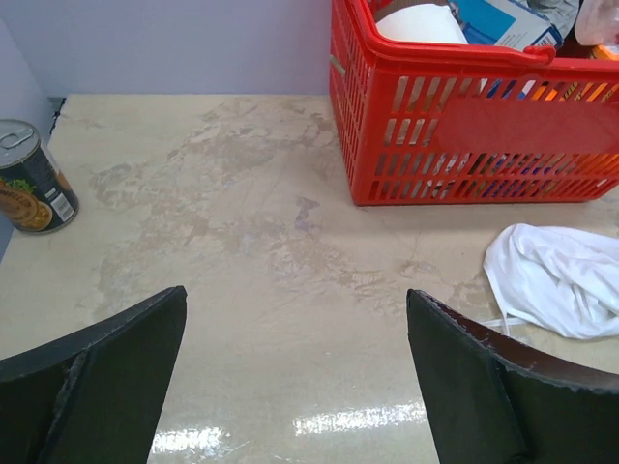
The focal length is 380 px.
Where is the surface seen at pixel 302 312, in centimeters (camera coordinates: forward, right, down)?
(41.5, -1.5, 8.5)

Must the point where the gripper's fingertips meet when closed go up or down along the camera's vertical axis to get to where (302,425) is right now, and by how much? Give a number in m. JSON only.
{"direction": "down", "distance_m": 0.153}

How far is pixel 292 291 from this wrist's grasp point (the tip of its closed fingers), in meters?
0.28

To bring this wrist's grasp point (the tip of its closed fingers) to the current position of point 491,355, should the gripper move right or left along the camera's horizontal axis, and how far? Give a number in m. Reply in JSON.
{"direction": "right", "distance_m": 0.047}

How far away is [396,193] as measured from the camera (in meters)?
0.49

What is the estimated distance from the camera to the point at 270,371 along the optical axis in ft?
1.23

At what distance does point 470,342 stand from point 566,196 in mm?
557

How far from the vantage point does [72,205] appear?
17.57 inches

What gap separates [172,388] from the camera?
0.36 m

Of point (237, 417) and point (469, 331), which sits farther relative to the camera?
point (237, 417)

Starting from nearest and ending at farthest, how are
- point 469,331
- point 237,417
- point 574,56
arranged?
point 469,331, point 237,417, point 574,56

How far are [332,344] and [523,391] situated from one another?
343mm

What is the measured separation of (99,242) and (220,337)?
19.1 centimetres

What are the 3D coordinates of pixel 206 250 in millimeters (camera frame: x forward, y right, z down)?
(449, -130, 19)

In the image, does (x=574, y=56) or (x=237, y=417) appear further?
(x=574, y=56)

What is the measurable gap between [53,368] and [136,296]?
1.197ft

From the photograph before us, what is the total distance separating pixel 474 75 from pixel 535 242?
0.27m

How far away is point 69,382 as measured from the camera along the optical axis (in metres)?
0.08

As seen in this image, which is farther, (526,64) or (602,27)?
(602,27)

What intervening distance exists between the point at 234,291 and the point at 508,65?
0.34 m

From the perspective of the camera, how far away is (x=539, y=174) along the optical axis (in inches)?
19.00

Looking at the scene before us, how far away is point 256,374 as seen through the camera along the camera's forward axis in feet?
1.22

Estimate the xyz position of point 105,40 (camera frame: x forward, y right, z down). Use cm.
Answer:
(54.0, -30.4, -28.3)

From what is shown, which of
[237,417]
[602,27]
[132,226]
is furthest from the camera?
[602,27]

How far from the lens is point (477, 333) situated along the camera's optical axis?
0.319 ft

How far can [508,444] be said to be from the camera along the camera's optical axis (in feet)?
0.23

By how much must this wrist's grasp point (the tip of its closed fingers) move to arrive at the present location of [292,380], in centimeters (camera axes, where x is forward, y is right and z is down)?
(22.4, -1.5, 12.0)
